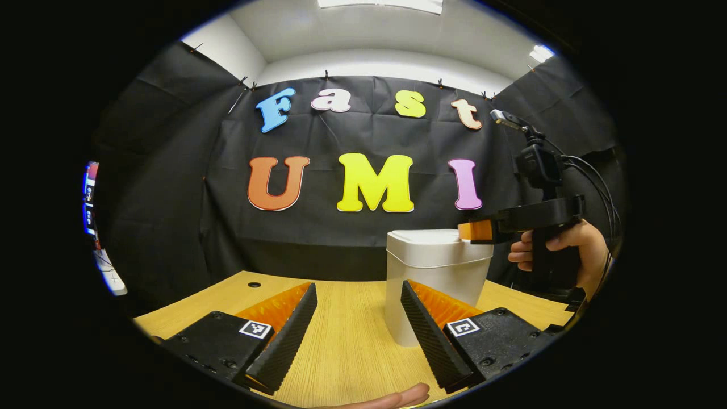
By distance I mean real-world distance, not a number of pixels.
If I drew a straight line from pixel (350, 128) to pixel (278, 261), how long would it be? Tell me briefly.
About 75.7 cm.
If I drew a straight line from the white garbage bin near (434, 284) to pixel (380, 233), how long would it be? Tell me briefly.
About 49.9 cm.
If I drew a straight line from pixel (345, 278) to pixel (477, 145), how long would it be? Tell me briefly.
About 101.5 cm.
